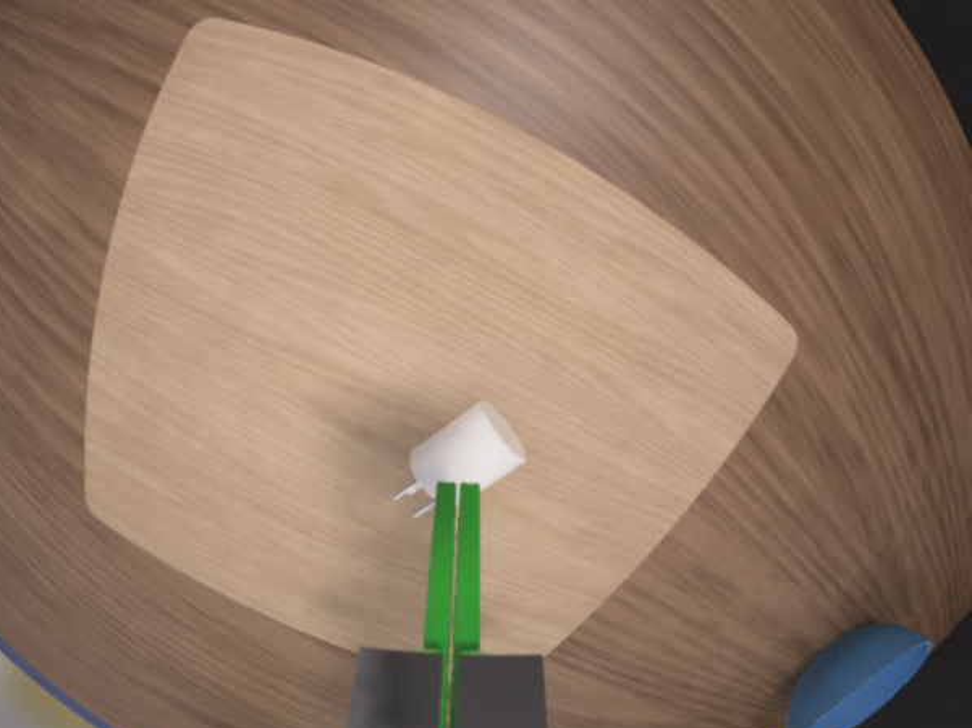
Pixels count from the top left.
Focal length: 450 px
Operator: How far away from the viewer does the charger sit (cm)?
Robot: 17.7 centimetres
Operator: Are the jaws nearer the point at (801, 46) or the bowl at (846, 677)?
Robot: the point at (801, 46)
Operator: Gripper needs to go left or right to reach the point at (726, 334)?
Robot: right
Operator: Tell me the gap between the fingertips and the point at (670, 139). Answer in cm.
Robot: 16.7 centimetres
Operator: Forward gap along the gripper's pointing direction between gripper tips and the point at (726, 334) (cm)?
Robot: 9.1 centimetres
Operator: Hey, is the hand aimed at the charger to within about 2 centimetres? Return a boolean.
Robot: false
